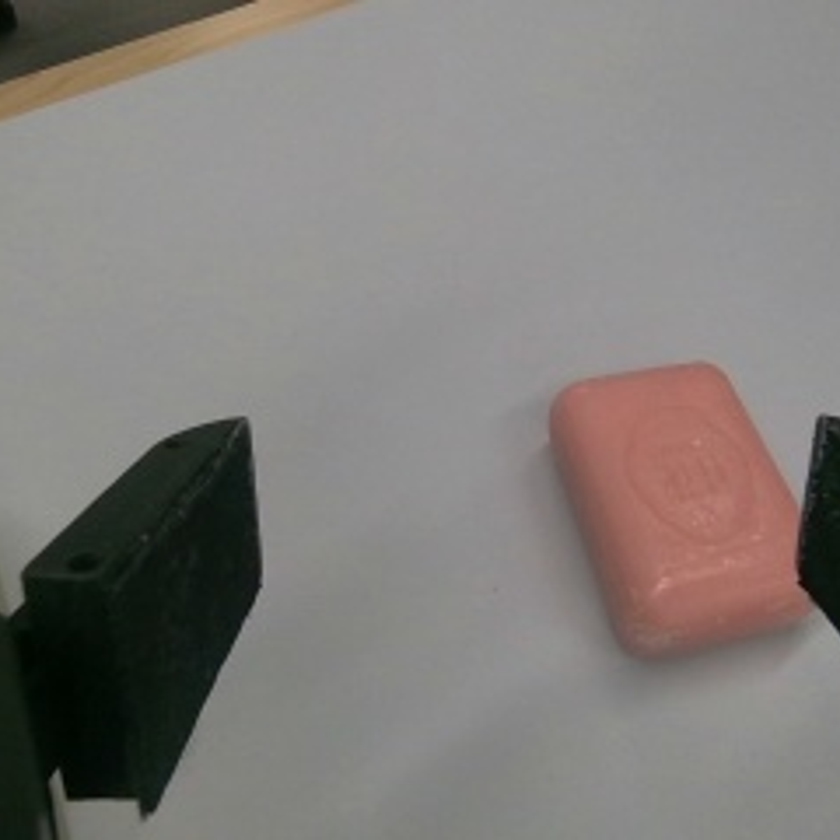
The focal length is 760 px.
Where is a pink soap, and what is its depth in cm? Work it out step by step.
Position in the image: (677, 484)
Edges: (638, 372), (729, 637)
Size in pixels = sqrt((729 - 638)^2 + (637 - 372)^2) = 280 px
Physical size: about 7.5 cm
Distance from the camera = focal length * physical size / size in pixels = 760 * 7.5 / 280 = 20.4 cm
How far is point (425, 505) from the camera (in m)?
0.224
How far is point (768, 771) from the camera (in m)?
0.181
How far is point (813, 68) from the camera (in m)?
0.361
